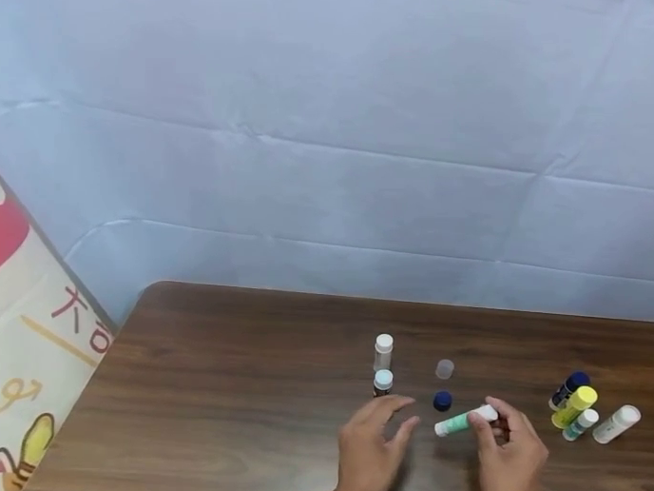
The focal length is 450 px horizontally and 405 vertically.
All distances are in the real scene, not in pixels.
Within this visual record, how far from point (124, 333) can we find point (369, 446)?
1.715 ft

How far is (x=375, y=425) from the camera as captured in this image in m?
0.47

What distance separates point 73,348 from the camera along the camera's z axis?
2.285 feet

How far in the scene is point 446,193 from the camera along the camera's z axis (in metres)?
0.57

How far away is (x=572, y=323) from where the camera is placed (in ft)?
2.47

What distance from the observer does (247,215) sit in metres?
0.69

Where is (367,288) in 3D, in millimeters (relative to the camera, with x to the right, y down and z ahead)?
(69, 80, 760)

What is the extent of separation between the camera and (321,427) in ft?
2.13

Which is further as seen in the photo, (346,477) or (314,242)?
(314,242)

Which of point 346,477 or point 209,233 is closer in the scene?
point 346,477

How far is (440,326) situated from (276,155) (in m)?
0.41

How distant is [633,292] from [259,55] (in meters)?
0.68

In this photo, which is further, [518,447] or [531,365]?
[531,365]

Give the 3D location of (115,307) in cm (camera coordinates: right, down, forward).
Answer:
(-33.9, 11.4, 81.0)

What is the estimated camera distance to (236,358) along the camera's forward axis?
76.3 cm

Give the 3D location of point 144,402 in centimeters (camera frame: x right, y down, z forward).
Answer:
(-26.5, 26.1, 71.4)

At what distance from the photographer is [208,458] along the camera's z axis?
63.1cm

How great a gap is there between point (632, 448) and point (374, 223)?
1.728 ft

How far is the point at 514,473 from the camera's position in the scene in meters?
0.42

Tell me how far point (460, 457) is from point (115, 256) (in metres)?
0.61

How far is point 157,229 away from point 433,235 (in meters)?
0.43
